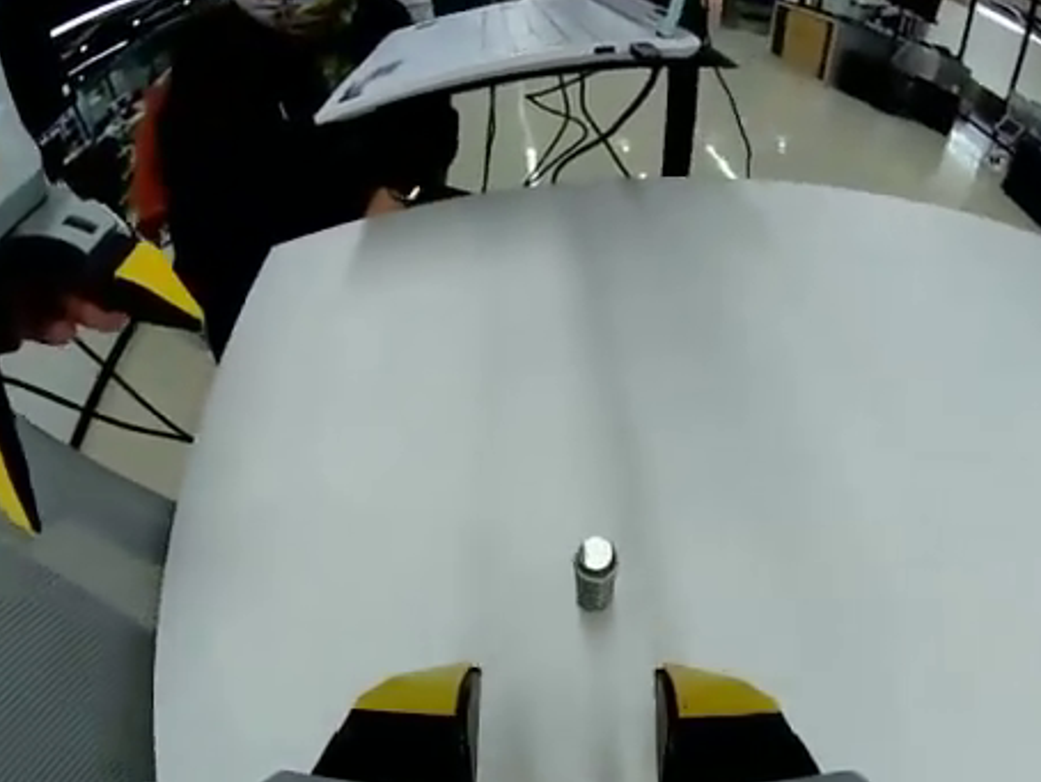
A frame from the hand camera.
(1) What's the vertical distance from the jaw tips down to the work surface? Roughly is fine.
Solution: approximately 73 millimetres
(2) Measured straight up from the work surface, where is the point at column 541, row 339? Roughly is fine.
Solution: approximately 0 millimetres
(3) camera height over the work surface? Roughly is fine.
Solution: approximately 213 millimetres
